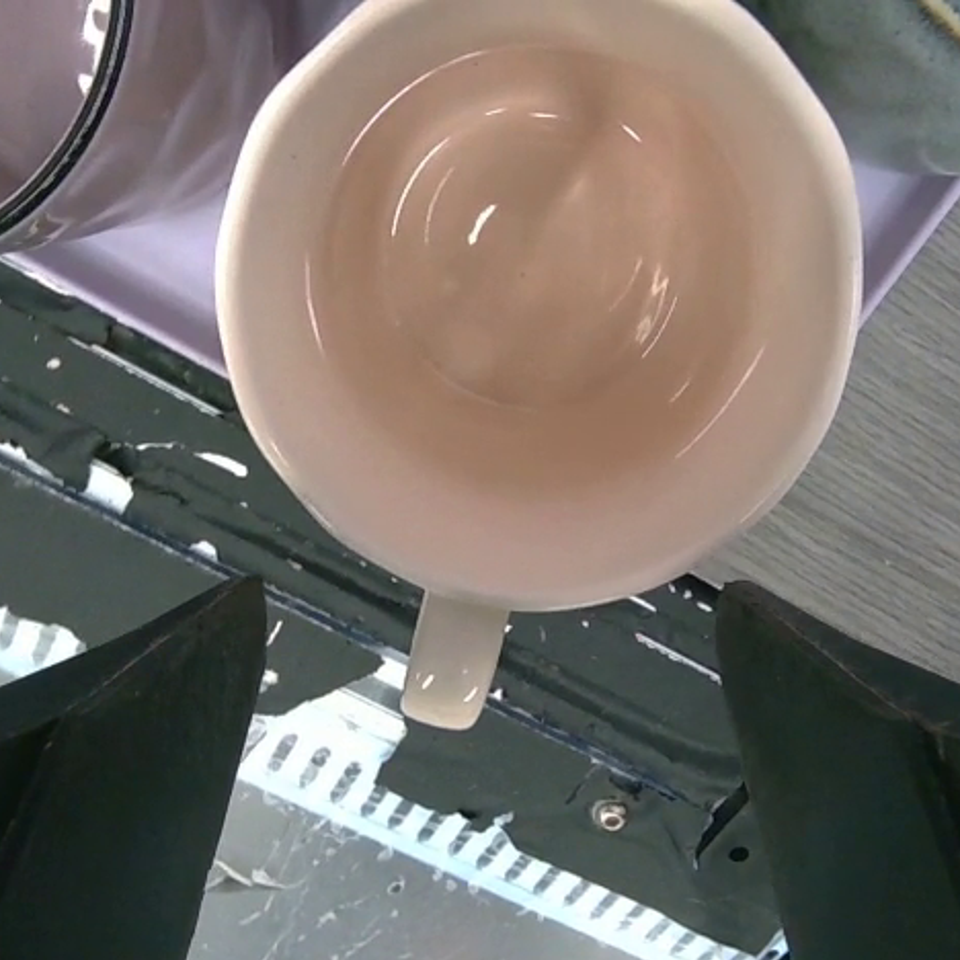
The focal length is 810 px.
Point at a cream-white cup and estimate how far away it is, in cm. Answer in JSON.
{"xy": [491, 558], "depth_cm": 13.2}
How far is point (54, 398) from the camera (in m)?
0.210
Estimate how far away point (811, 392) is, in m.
0.112
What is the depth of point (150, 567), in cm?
22.6
